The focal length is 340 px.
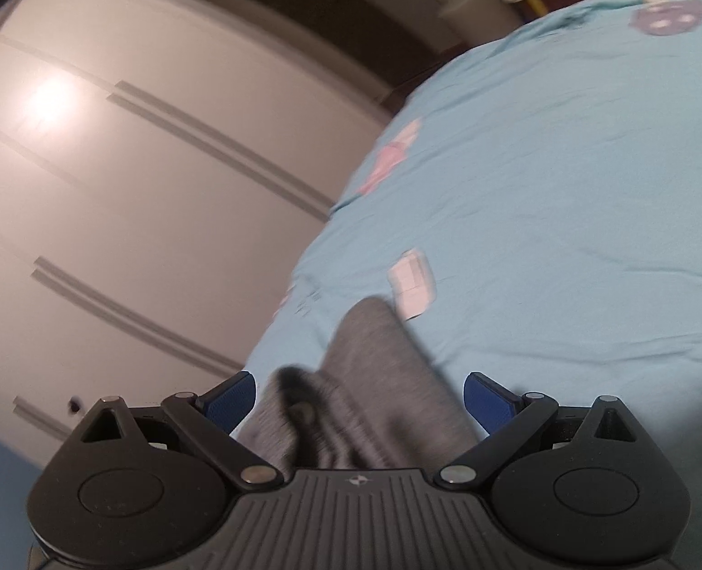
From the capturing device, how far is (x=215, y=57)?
1022mm

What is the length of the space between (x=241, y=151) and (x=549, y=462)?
132.7 centimetres

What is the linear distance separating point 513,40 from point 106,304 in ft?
4.954

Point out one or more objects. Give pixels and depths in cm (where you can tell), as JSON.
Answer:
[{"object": "pants", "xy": [372, 374]}, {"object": "sheet", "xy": [558, 193], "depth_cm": 18.7}]

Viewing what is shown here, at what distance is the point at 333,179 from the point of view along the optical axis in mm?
1317

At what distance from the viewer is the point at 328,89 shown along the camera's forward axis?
120.3 centimetres

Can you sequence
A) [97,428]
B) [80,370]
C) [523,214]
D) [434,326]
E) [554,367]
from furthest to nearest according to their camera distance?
1. [80,370]
2. [434,326]
3. [523,214]
4. [554,367]
5. [97,428]

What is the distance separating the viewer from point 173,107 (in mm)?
1031

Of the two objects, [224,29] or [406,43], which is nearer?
[224,29]

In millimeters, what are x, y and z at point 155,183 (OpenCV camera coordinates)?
(-743, -391, 1093)

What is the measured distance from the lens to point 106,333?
115.0 centimetres

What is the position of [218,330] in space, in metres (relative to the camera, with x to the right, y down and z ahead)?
(-0.553, 0.186, 1.333)

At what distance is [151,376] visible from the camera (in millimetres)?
1267

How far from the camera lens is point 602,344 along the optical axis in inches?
5.11

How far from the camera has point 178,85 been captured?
1.011 m

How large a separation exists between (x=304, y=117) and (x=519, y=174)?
3.877ft

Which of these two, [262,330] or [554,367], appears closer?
[554,367]

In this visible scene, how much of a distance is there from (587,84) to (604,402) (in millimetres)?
252
